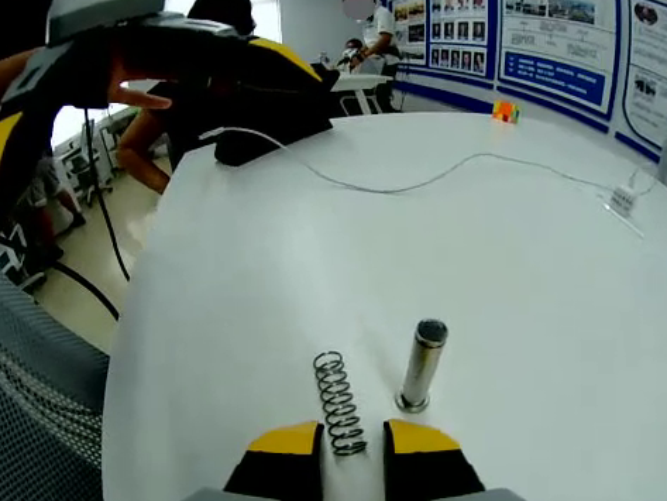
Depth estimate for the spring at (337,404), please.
12.7 cm
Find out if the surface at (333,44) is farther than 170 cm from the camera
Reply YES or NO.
YES
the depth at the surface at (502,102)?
63.9 cm
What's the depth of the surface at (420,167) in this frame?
36.3 cm
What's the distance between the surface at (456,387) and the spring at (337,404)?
6.1 cm
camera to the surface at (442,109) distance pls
310.2 cm
